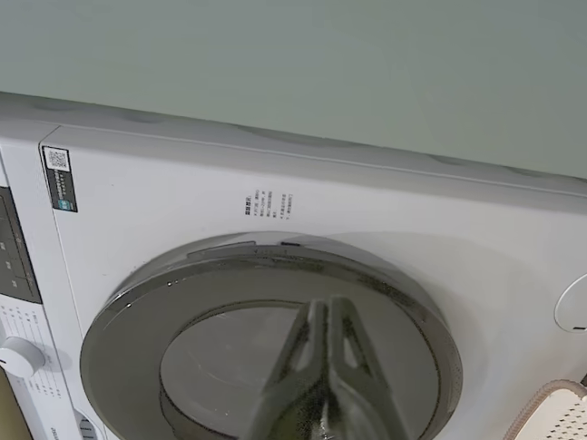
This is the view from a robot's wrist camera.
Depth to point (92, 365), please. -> 54.3 cm
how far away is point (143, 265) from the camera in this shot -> 48.5 cm
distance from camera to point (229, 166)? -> 42.0 cm
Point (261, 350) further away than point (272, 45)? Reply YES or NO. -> YES
